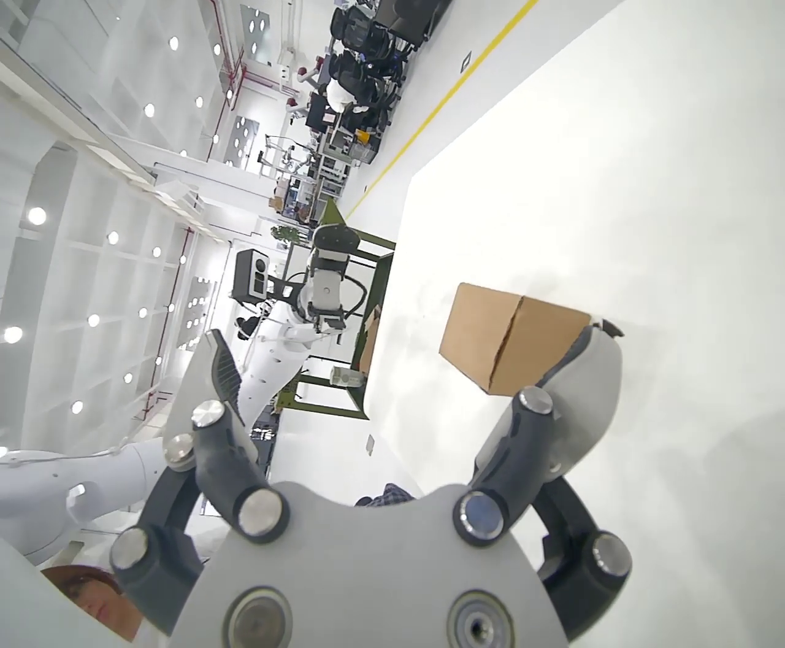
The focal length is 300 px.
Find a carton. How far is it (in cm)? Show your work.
Position in the image: (511, 338)
Endpoints: (499, 396), (526, 296)
Size in the image = sqrt((526 - 499)^2 + (396 - 296)^2) = 104 px
True size ≈ 8.0 cm
Depth = focal length * true size / size in the image = 300 * 8.0 / 104 = 23.1 cm
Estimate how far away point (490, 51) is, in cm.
164.1
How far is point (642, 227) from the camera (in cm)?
21.4
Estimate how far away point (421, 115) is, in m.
2.485
